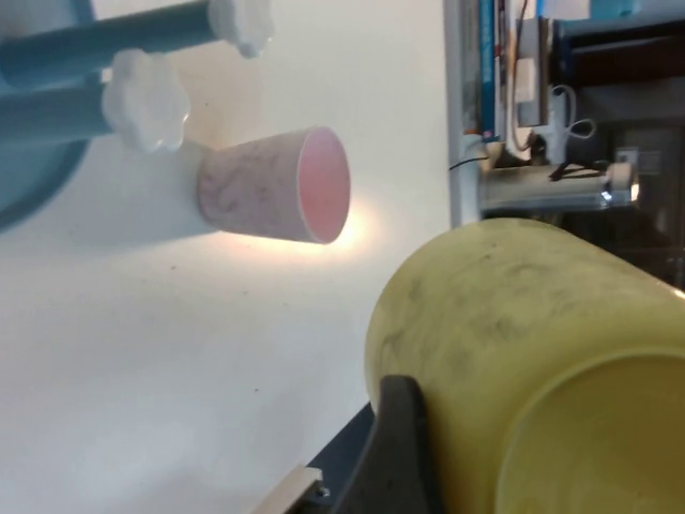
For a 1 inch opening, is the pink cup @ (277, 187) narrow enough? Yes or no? No.
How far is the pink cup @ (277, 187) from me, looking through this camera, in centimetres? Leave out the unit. 38.6
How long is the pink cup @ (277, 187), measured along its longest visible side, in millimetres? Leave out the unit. 101
